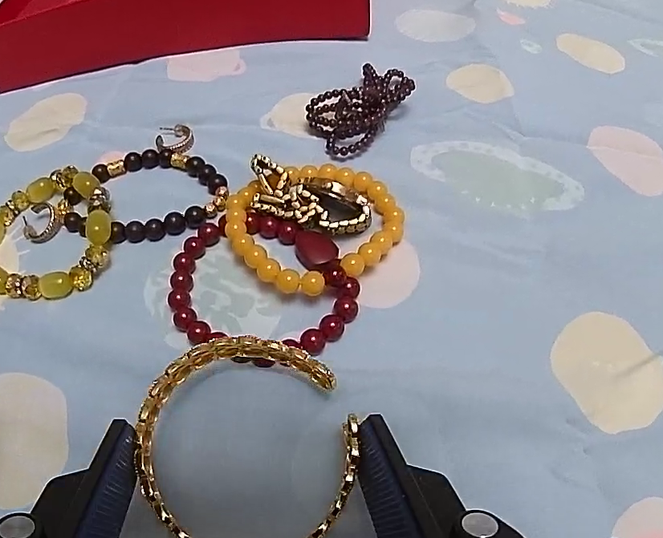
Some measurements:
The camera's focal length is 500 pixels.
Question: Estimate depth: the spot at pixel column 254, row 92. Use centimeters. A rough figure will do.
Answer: About 23 cm.

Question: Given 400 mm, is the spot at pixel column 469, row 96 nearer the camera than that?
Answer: Yes.

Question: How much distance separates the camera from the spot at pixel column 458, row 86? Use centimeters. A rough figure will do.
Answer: About 23 cm.

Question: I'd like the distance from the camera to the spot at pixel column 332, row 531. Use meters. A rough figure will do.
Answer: About 0.12 m.

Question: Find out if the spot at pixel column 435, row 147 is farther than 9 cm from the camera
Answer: Yes.

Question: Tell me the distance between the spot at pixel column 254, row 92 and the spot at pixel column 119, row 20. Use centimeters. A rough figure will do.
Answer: About 9 cm.

